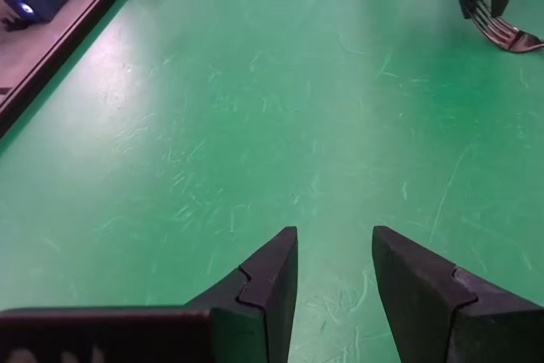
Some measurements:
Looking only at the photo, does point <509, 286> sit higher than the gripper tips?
No

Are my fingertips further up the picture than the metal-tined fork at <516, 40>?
No

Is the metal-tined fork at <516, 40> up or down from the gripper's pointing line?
Up

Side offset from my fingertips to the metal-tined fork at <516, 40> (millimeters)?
Right by 164 mm

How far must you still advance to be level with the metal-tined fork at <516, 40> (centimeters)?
19.7 cm

